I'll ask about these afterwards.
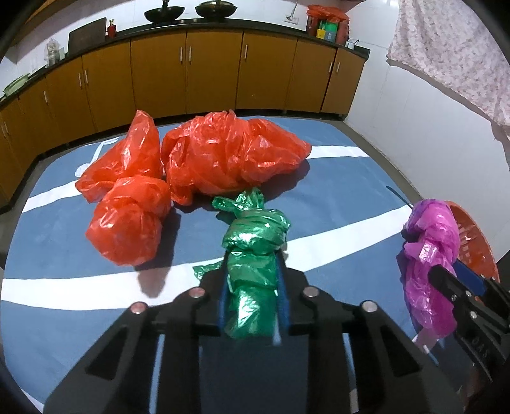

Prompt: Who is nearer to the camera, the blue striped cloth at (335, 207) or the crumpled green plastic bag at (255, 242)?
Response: The crumpled green plastic bag.

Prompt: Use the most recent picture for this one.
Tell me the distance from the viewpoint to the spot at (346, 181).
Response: 21.3 cm.

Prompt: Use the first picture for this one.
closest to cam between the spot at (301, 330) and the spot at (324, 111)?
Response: The spot at (301, 330).

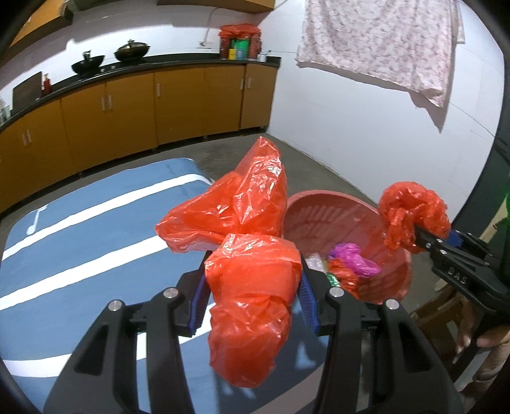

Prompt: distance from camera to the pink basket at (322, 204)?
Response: 40.5 cm.

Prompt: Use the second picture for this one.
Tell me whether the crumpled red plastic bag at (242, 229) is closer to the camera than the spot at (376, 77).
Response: Yes.

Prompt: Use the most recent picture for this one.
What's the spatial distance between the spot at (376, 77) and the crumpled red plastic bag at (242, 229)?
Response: 142.7 cm.

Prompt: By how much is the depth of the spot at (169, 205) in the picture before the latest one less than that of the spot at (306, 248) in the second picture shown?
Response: 32.7 cm.

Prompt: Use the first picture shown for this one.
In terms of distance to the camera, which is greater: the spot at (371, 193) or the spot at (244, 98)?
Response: The spot at (244, 98).

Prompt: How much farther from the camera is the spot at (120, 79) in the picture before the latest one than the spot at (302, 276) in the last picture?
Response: 76.1 cm.

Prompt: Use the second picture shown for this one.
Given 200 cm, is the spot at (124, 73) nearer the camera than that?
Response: Yes.

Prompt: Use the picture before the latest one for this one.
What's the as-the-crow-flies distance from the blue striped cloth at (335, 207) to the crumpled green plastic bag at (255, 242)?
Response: 11.3 cm.

